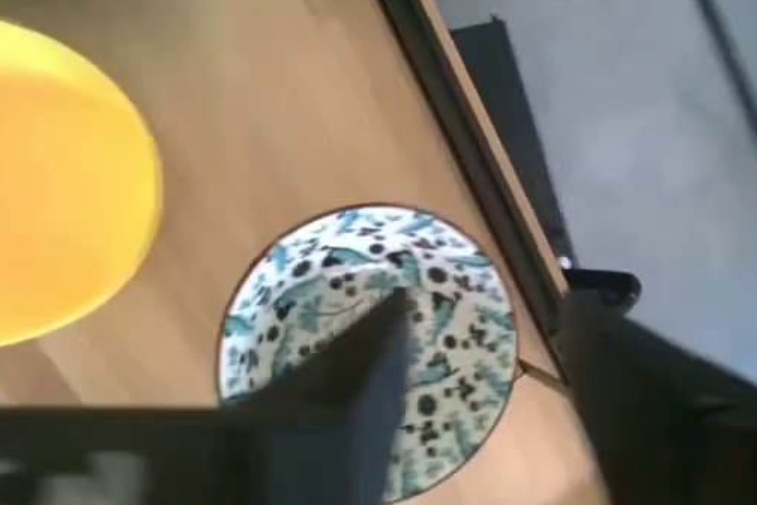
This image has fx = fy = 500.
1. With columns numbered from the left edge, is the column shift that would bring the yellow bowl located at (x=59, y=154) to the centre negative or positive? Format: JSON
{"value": "positive"}
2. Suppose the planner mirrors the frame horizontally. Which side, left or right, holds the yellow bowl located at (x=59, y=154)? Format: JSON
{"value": "right"}
